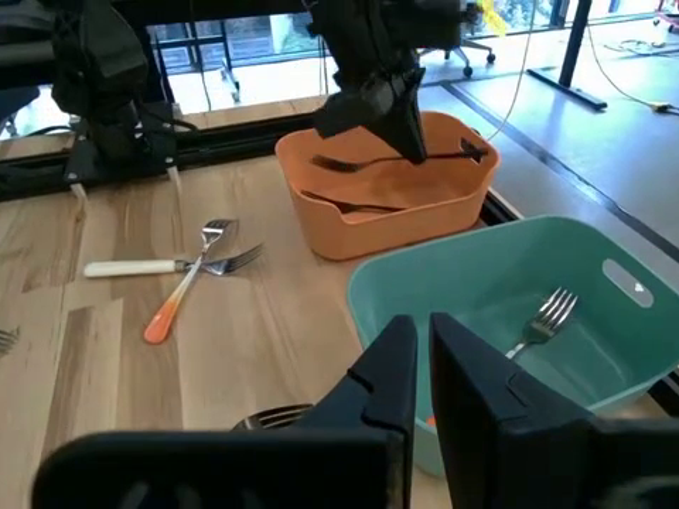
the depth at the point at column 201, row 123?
Close to 71 cm.
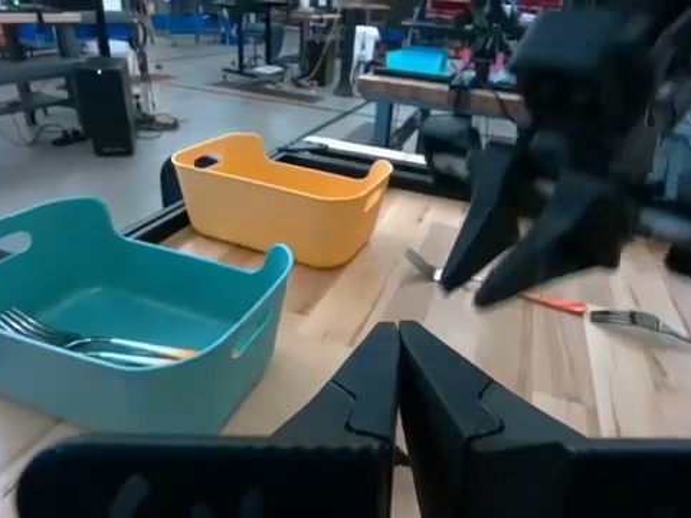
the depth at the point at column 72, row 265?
Close to 36 cm.
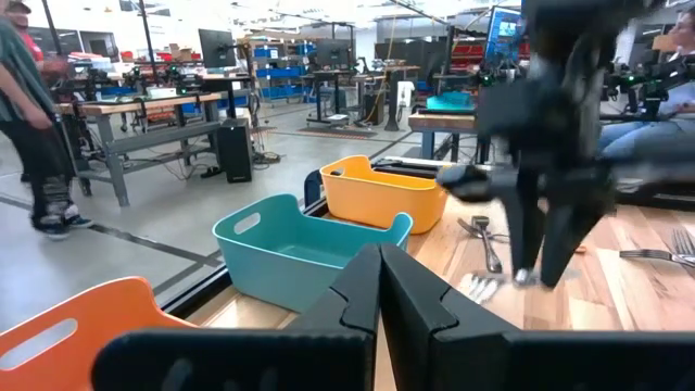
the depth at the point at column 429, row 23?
Close to 477 cm.
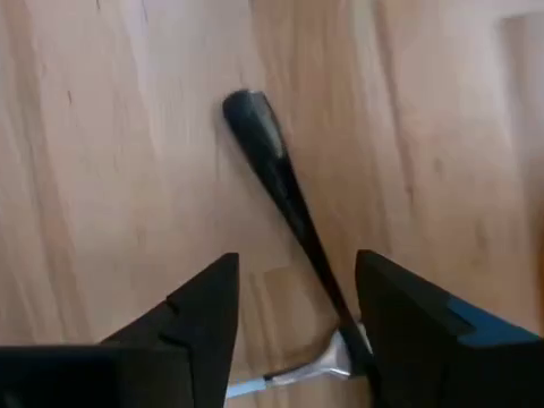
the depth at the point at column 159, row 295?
Close to 13 cm.
